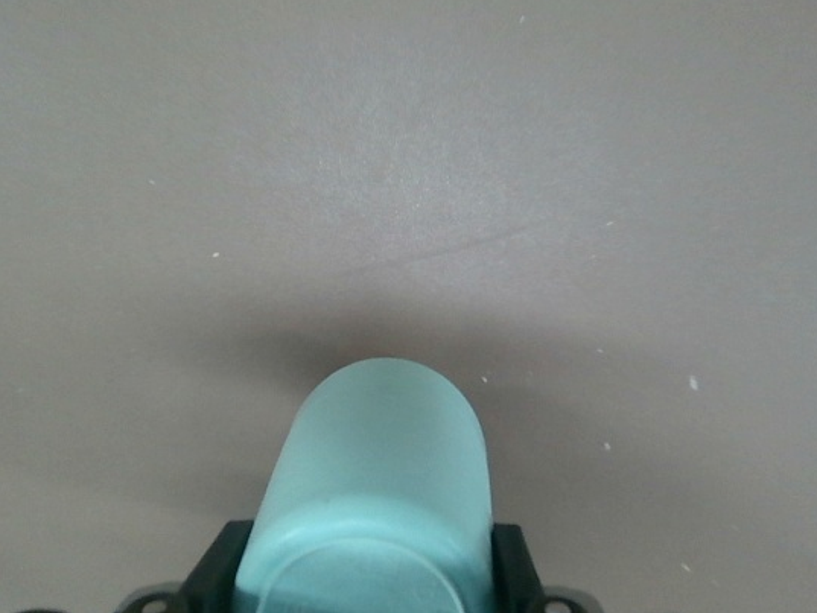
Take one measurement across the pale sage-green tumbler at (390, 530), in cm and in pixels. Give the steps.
Actual size ≈ 5.2 cm
Endpoints: (253, 530), (490, 530)
Apparent size = 490 - 253 = 237 px
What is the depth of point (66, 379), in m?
0.24
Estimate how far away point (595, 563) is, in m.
0.25
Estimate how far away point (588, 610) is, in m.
0.11
